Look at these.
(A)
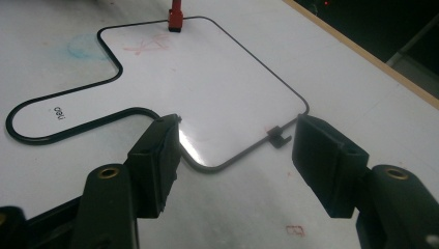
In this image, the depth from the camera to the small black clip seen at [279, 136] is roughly 0.21 meters.
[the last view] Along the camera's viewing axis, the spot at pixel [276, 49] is 0.32 meters out.
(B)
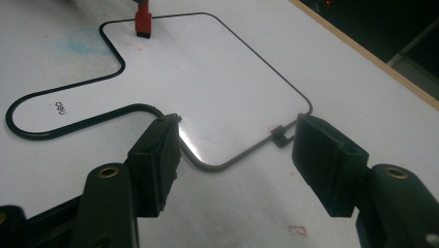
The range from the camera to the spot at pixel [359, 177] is 0.07 meters.
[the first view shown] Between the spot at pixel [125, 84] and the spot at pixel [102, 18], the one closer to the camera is the spot at pixel [125, 84].
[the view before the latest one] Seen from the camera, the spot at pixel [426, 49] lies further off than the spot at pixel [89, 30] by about 1.01 meters.
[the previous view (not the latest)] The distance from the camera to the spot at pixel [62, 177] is 0.14 meters.
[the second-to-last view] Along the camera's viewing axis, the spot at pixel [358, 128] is 0.26 meters out.
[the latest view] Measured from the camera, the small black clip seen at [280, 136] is 0.21 meters away.
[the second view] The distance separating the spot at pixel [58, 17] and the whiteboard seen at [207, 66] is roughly 0.16 meters.
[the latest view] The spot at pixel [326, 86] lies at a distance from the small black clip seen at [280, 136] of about 0.14 meters.
